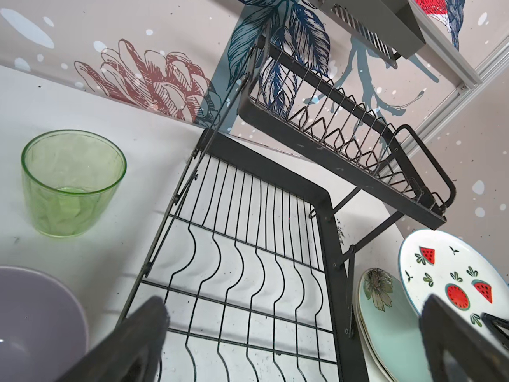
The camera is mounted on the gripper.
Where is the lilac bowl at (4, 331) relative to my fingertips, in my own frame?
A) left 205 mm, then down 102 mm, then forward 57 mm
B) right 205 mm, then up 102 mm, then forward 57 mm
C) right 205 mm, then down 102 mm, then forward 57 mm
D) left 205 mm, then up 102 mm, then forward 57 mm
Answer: A
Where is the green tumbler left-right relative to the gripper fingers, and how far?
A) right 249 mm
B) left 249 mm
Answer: B
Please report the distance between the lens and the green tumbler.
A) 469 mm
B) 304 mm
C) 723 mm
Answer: B
